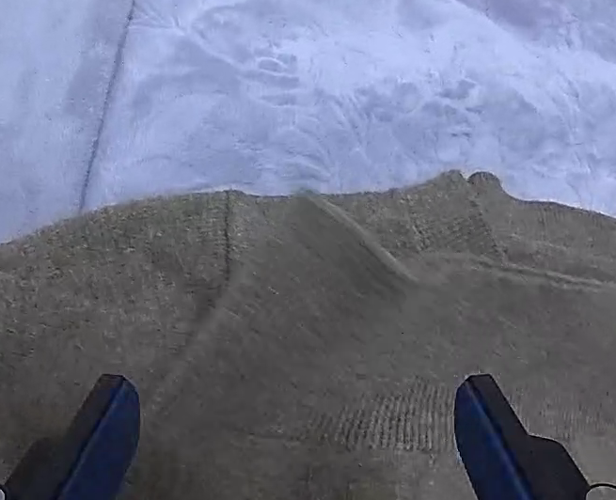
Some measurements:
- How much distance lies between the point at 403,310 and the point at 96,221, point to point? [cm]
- The distance is about 12.0 centimetres.
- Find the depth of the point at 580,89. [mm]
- The camera is 284 millimetres from the point at 580,89.
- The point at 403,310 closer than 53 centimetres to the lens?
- yes
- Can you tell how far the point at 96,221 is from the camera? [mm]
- Around 194 millimetres.
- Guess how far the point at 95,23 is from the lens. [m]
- Somewhere near 0.212 metres.
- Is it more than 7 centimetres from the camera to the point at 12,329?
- yes
